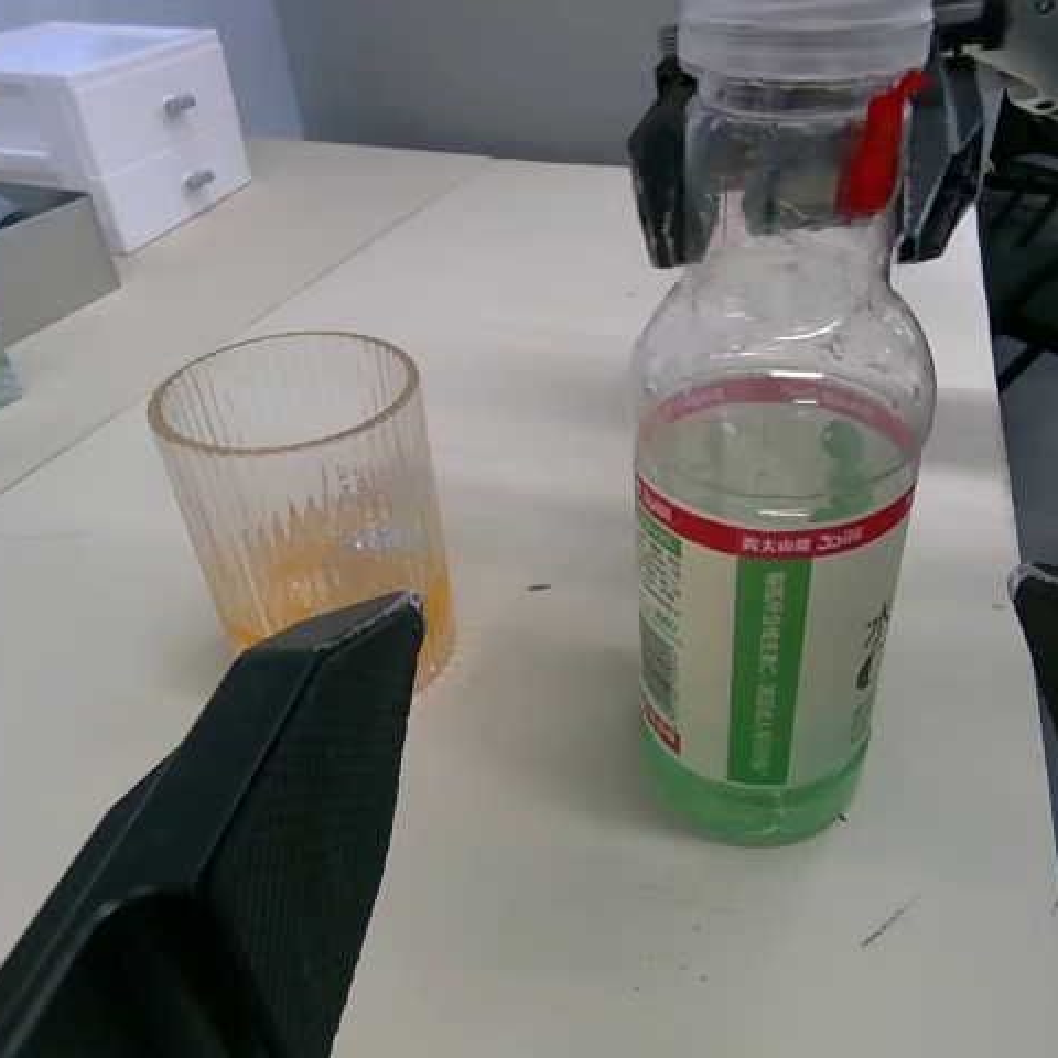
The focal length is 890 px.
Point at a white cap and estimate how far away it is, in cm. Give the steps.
Location: (730, 38)
Opposite edges: (679, 40), (929, 40)
Apparent size = 929 - 679 = 250 px
Actual size: about 4.0 cm
Distance = focal length * actual size / apparent size = 890 * 4.0 / 250 = 14.2 cm
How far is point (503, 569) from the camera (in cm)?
31.6
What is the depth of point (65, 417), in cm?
39.9
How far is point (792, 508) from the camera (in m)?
0.171
